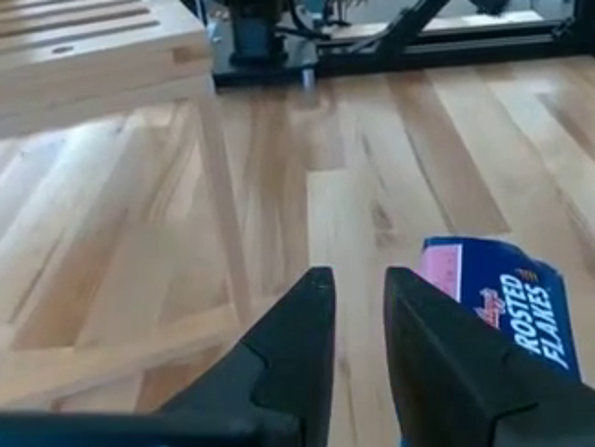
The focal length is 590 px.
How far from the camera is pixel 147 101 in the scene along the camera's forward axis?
0.243m

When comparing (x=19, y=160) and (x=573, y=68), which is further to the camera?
(x=573, y=68)

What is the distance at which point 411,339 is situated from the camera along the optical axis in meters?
0.087

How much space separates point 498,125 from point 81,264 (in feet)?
1.152

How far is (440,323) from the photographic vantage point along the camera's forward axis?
0.081 metres

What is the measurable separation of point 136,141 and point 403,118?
24.3 centimetres

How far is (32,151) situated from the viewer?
1.787 feet

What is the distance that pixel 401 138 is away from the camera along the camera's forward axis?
50.0 centimetres

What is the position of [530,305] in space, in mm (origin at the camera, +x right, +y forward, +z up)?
(59, 150, -21)

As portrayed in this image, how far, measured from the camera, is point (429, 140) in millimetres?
492

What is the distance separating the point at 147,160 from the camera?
0.511 m

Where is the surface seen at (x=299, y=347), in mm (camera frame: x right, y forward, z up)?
(0, 74, -15)

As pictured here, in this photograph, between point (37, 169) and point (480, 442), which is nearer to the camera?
point (480, 442)

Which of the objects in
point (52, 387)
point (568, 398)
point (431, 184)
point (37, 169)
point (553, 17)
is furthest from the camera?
point (553, 17)

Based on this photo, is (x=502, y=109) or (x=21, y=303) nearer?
(x=21, y=303)

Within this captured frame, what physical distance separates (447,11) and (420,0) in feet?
0.337

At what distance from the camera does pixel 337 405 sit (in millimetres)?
282

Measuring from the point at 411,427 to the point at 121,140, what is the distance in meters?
0.503

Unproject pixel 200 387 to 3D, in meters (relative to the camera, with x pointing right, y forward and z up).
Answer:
(-0.010, 0.064, -0.017)

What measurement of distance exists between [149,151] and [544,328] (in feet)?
1.425

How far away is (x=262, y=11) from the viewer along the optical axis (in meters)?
0.598

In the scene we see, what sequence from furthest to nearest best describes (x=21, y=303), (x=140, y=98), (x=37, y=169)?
(x=37, y=169)
(x=21, y=303)
(x=140, y=98)

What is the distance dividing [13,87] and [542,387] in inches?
8.55
